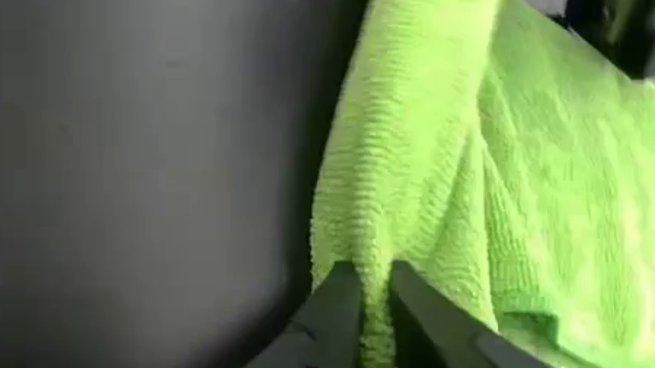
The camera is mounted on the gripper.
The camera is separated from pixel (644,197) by 18 centimeters.
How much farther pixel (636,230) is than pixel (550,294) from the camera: 4 centimeters.
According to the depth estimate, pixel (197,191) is 9 centimeters from the camera.
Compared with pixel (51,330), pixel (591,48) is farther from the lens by 11 centimeters.
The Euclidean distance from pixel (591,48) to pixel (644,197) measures 6 centimeters.
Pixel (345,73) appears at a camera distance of 13 centimeters.
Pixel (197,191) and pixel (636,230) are 16 centimeters apart.
